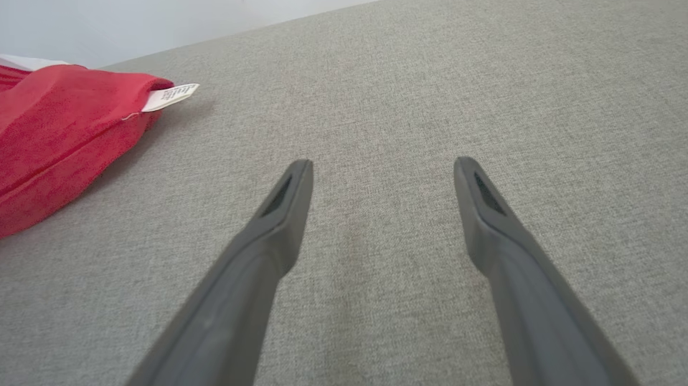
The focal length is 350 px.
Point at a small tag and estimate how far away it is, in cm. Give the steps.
Position in the image: (163, 97)
Edge pixels: (146, 102), (195, 90)
Span in the image = √((195 − 146)² + (102 − 90)²) = 50 px
Physical span ≈ 3.2 cm
Depth = focal length × physical span / span in the image = 350 × 3.2 / 50 = 22.4 cm
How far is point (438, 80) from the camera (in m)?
0.23
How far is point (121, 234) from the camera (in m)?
0.18
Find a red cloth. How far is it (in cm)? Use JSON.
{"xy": [36, 127], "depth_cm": 18.0}
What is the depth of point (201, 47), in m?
0.36
